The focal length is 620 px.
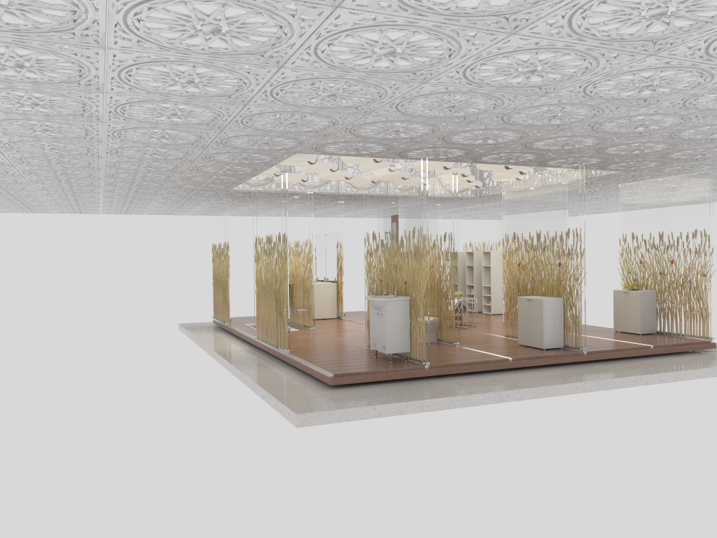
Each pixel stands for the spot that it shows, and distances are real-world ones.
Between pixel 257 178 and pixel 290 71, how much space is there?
8.62m

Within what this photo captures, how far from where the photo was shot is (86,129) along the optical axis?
691 cm

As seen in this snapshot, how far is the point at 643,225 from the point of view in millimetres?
10684

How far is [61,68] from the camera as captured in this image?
4.68m

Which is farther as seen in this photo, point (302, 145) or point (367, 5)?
point (302, 145)

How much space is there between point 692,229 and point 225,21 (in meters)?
8.60

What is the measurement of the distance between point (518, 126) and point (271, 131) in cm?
279

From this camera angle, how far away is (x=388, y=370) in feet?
24.4

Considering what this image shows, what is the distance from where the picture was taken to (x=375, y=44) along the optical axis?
4252 millimetres

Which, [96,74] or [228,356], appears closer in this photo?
[96,74]

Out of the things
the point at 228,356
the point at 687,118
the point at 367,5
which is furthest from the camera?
the point at 228,356

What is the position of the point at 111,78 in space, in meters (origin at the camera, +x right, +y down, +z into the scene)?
(-1.99, -1.53, 5.01)

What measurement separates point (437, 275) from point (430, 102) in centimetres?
427

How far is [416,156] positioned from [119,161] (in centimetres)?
441

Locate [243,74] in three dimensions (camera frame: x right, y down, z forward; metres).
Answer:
(-0.91, -1.53, 4.90)

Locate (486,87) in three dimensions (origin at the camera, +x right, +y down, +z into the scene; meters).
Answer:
(1.11, -1.57, 5.38)

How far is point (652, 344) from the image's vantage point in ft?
30.3

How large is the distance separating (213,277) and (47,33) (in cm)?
1042

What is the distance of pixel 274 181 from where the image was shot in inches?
361

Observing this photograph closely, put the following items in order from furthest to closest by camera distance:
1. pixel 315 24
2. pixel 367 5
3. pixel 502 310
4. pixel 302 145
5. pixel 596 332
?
pixel 502 310 → pixel 596 332 → pixel 302 145 → pixel 315 24 → pixel 367 5

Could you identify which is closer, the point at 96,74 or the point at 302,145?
the point at 96,74

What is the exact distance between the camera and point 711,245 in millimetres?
9594

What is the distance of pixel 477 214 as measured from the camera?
50.4 feet
